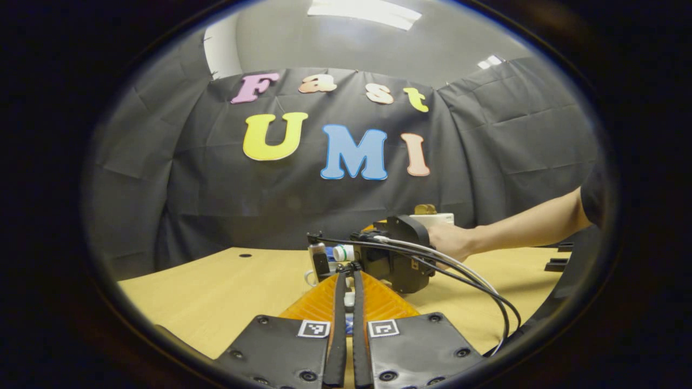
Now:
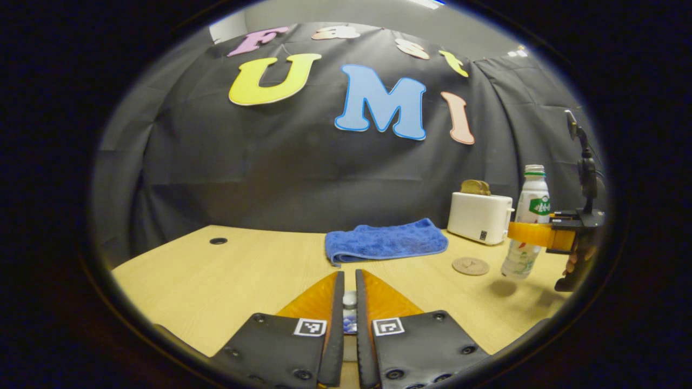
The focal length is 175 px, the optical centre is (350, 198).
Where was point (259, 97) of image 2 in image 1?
[267, 154]
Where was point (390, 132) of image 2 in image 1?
[359, 177]
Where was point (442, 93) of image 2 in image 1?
[402, 135]
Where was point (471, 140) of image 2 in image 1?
[426, 172]
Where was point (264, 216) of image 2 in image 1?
[276, 239]
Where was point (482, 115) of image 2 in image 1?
[438, 146]
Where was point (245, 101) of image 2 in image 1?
[257, 157]
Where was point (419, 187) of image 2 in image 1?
[384, 214]
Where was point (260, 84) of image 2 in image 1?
[266, 142]
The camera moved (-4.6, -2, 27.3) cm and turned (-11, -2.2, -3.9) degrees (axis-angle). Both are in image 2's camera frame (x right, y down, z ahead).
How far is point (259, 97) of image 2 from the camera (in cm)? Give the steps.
Same point in image 1: (267, 154)
Lens distortion: too large to triangulate
Depth ≈ 44.7 cm
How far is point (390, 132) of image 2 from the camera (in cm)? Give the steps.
Same point in image 1: (359, 177)
Lens distortion: too large to triangulate
Depth ≈ 54.8 cm
